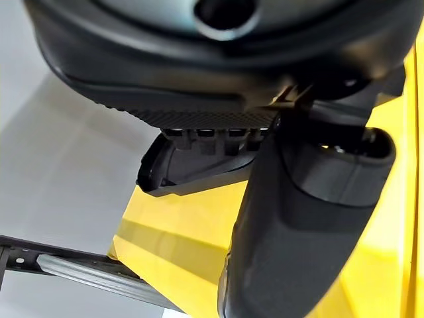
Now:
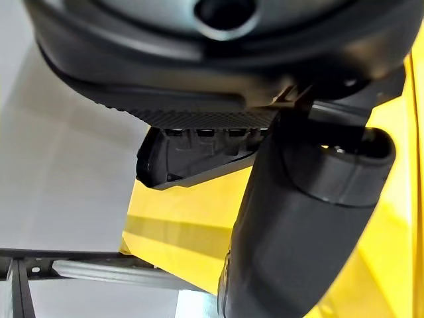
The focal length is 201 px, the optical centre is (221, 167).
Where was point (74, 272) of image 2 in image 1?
[56, 269]
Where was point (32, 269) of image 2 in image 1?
[17, 260]
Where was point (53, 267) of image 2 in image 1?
[37, 260]
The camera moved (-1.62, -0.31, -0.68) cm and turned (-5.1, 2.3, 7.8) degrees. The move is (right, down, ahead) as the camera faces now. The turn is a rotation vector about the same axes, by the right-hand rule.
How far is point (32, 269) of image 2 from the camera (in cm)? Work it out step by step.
Same point in image 1: (17, 260)
Lens distortion: small
Corrected for the turn = (17, 260) rotated by (5.1, -2.3, -7.8) degrees = (23, 269)
Shift in x = 23 - 32 = -9 px, too small to triangulate
Depth ≈ 44.4 cm
